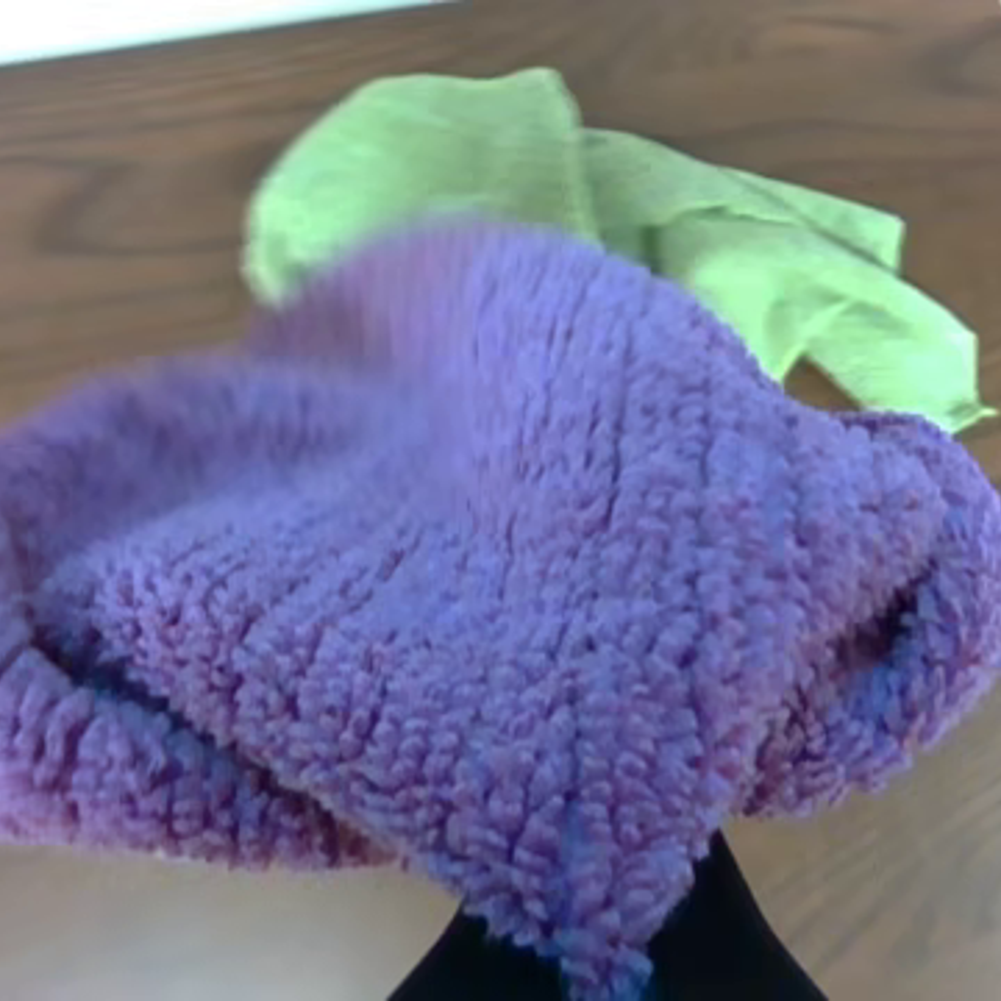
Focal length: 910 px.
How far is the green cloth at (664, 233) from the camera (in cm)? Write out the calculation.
Actual size ≈ 29.8 cm
Endpoints: (279, 162), (900, 278)
Apparent size = sqrt((900 - 279)^2 + (278 - 162)^2) = 632 px
Depth = focal length * actual size / apparent size = 910 * 29.8 / 632 = 42.9 cm
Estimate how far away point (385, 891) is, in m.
0.376
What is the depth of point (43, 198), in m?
0.417
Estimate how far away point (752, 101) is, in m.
0.501
